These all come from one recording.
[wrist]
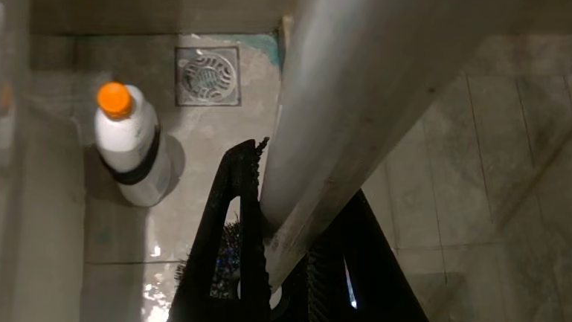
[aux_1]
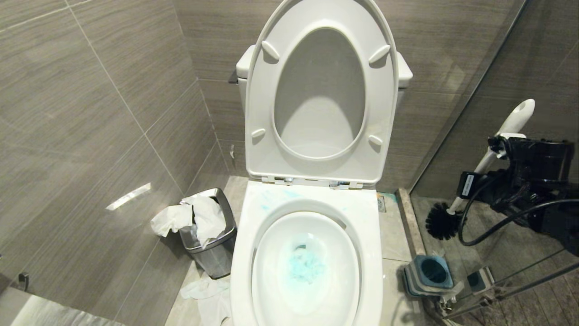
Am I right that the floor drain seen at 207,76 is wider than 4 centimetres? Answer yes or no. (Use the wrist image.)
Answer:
yes
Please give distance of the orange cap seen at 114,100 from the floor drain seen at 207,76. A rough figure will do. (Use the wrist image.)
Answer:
approximately 34 centimetres
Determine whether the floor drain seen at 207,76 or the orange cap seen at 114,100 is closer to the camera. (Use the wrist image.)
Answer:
the orange cap
